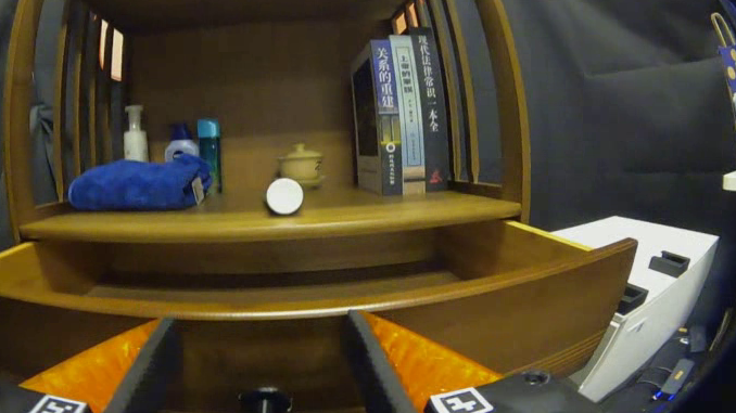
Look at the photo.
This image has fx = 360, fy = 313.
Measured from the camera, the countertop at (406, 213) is 0.381 meters away.
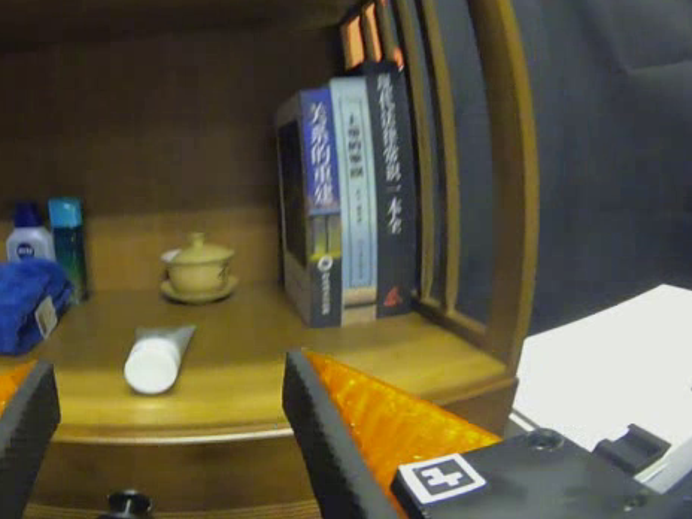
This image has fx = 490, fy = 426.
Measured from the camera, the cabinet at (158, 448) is 0.287 meters away.
